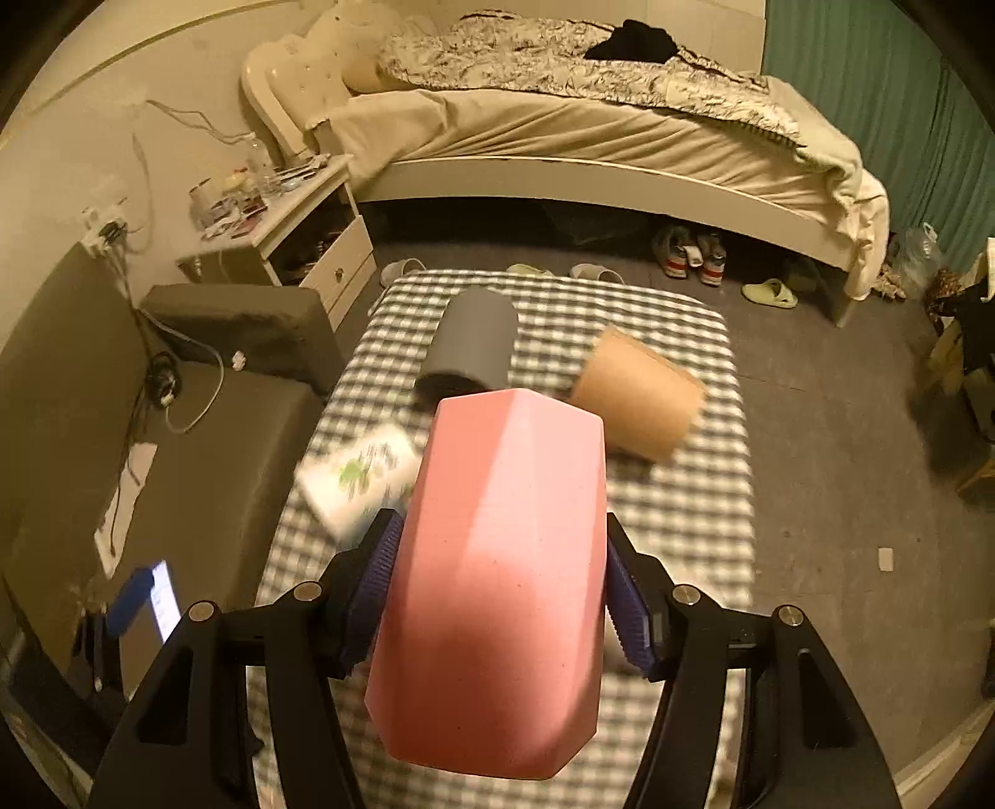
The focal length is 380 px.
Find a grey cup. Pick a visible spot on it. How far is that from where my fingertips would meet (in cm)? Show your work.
Where the fingertips would meet: pixel (499, 523), depth: about 12.9 cm
Grey cup: pixel (472, 348), depth: about 28.5 cm
Ahead = object depth - fingertip depth = 28.5 - 12.9 = 15.6 cm
Right of the fingertips: about -1.9 cm
Down from the fingertips: about -8.9 cm
Total distance = sqrt(ahead^2 + right^2 + down^2) = sqrt(15.6^2 + (-1.9)^2 + (-8.9)^2) = 18.1 cm
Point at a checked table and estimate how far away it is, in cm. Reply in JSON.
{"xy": [684, 529], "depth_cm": 26.3}
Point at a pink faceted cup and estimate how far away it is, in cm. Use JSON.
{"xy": [497, 579], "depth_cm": 8.4}
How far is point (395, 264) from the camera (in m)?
1.206
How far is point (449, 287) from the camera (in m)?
0.421
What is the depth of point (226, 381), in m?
0.655
